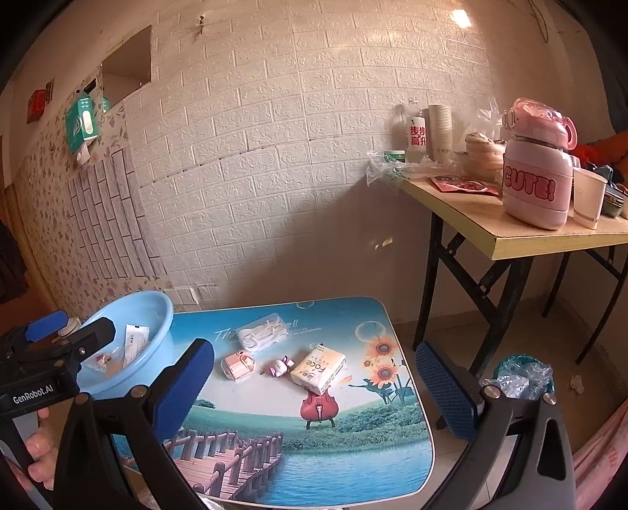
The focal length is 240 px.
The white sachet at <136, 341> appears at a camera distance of 34.7cm.
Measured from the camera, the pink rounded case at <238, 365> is 30.6cm away.
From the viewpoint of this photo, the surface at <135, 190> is 73.7cm away.
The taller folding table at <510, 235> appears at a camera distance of 18.4cm.
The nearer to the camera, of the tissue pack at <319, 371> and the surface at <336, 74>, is the tissue pack at <319, 371>.
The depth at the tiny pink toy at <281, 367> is 30.9cm.
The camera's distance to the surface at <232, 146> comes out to 67.3cm.
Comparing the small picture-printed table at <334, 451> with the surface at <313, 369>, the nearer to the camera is the small picture-printed table at <334, 451>.
